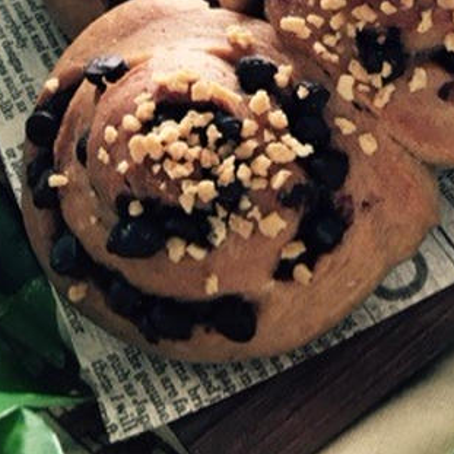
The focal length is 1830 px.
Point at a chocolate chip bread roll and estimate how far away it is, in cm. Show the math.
Pixel: (212, 184)
Opposite edges: (37, 105), (390, 266)
Apparent span = sqrt((390 - 37)^2 + (266 - 105)^2) = 388 px
Physical span: about 8.6 cm
Distance = focal length * physical span / apparent span = 1830 * 8.6 / 388 = 40.6 cm
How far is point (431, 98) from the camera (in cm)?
41.5
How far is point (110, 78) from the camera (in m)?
0.41
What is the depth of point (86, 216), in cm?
40.4
